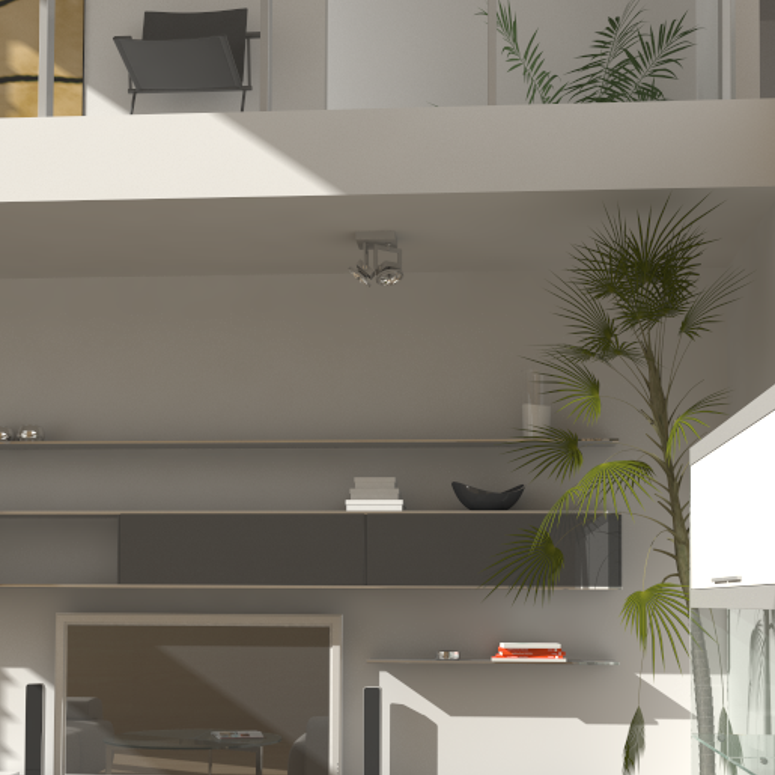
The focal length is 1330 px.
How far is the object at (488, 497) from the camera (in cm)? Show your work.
Edges: (452, 489), (524, 491)
Physical size ≈ 29.5 cm
Apparent size = √((524 − 452)² + (491 − 489)²) = 72 px
Distance from the camera = focal length × physical size ÷ apparent size = 1330 × 29.5 ÷ 72 = 544.9 cm
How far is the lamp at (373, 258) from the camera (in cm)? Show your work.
Edges: (381, 231), (381, 285)
Physical size ≈ 20.9 cm
Apparent size = 285 − 231 = 54 px
Distance from the camera = focal length × physical size ÷ apparent size = 1330 × 20.9 ÷ 54 = 514.8 cm
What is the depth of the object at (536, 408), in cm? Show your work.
Edges: (536, 372), (536, 435)
Physical size ≈ 26.3 cm
Apparent size = 435 − 372 = 63 px
Distance from the camera = focal length × physical size ÷ apparent size = 1330 × 26.3 ÷ 63 = 555.2 cm
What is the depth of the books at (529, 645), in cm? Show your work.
Edges: (498, 645), (561, 645)
Physical size ≈ 25.7 cm
Apparent size = 561 − 498 = 63 px
Distance from the camera = focal length × physical size ÷ apparent size = 1330 × 25.7 ÷ 63 = 542.6 cm
